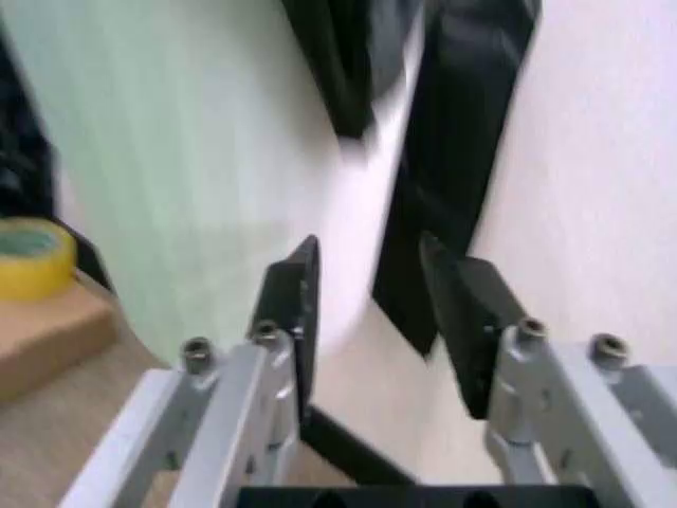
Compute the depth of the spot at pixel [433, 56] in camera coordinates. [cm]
about 32.5 cm
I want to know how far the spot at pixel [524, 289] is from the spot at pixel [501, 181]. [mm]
about 91 mm
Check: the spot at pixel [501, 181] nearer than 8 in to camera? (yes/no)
no
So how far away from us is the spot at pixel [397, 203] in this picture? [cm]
about 37.1 cm
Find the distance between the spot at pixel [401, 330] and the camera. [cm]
about 42.2 cm
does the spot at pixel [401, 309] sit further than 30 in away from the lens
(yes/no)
no
